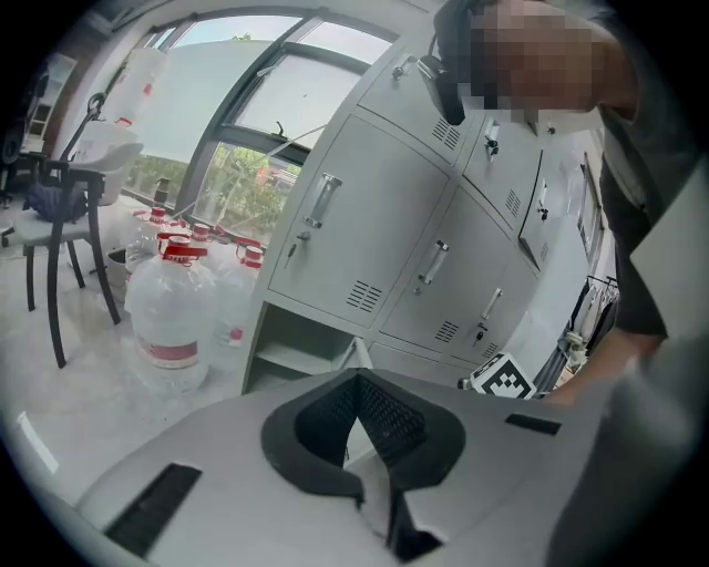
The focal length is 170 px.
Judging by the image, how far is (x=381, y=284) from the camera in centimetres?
38.1

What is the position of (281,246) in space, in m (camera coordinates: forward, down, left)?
(0.328, -0.077, 0.146)

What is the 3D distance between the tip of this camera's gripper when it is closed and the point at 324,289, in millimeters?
270

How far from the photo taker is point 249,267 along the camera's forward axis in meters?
0.525

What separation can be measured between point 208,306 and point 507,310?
1.003 meters

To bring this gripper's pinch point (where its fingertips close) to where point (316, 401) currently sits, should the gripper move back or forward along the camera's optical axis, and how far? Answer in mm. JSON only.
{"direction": "back", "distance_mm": 40}

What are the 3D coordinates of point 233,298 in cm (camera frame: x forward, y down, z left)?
(48.9, 5.0, 39.7)

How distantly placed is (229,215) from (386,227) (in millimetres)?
1121

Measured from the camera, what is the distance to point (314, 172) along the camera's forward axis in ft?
0.960

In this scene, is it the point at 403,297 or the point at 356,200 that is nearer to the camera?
the point at 356,200

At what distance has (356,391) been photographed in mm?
98

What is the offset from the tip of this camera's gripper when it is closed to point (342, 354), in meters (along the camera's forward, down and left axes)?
(0.363, 0.158, 0.036)

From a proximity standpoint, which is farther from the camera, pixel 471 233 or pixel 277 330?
pixel 277 330

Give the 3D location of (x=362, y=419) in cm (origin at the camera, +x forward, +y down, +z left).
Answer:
(9.1, 8.8, -0.7)

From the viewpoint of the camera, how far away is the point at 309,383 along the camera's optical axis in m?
0.088

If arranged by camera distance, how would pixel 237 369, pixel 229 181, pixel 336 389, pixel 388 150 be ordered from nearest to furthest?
pixel 336 389
pixel 388 150
pixel 237 369
pixel 229 181

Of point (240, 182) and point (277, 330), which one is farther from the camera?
point (240, 182)

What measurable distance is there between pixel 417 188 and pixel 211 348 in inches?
31.92

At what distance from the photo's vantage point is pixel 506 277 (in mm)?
432

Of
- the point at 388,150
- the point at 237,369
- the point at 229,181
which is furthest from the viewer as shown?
the point at 229,181

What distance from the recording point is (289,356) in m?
0.496

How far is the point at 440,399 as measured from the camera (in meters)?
0.065

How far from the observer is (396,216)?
0.339m

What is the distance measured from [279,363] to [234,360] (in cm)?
26.0

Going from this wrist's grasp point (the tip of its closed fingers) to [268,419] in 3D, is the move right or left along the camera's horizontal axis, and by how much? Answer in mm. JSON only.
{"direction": "left", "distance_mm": 41}

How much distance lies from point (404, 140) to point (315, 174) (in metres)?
0.211

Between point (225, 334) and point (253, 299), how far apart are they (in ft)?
1.048
